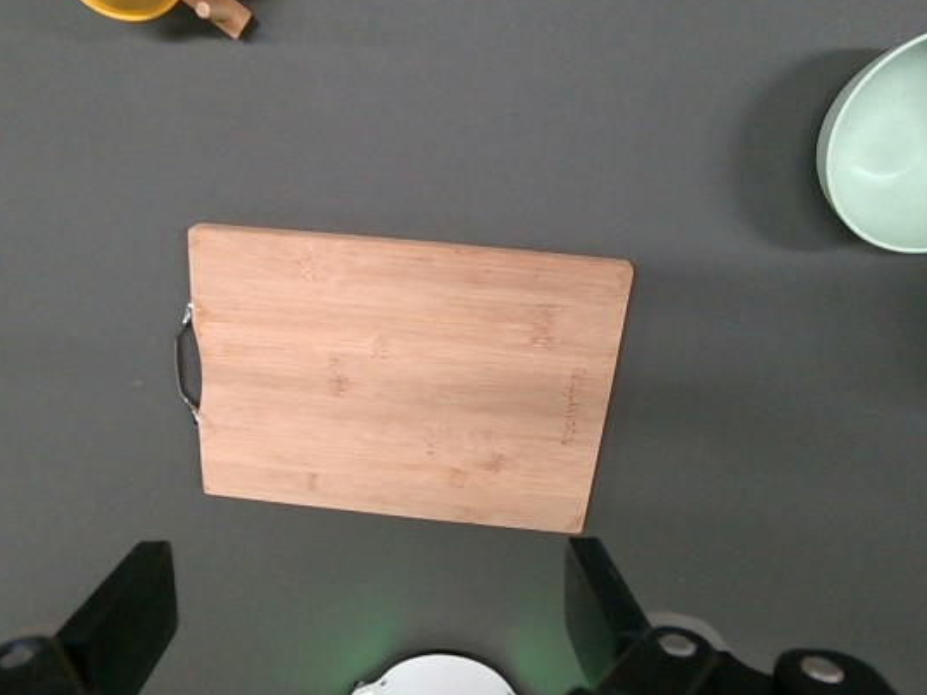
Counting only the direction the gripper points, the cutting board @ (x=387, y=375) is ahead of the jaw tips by 0.365 metres.
